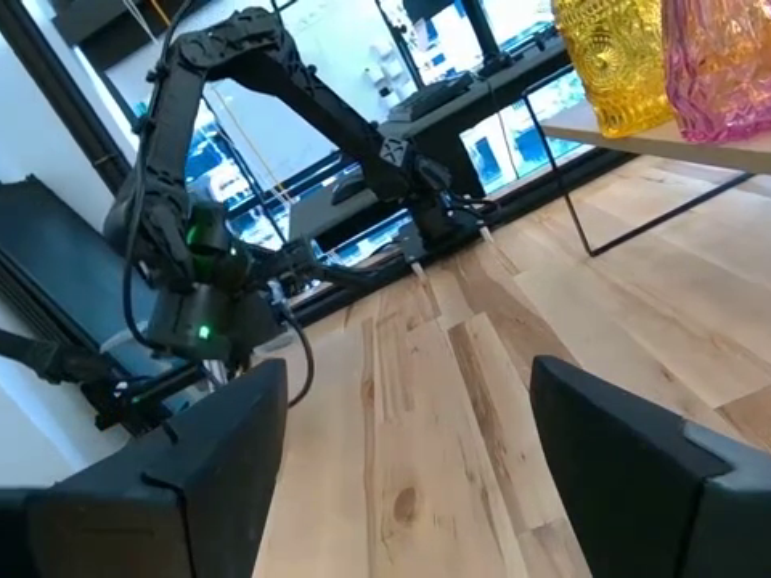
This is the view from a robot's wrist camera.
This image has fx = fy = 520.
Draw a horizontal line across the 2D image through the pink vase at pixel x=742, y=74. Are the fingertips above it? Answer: no
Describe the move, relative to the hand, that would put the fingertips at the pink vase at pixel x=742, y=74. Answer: right 15.5 centimetres; up 6.5 centimetres; forward 14.9 centimetres
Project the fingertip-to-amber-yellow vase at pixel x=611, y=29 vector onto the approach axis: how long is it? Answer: 25.0 centimetres
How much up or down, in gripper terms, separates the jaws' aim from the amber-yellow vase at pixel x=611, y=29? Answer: up 9.3 centimetres
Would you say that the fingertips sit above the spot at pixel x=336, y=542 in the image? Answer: yes
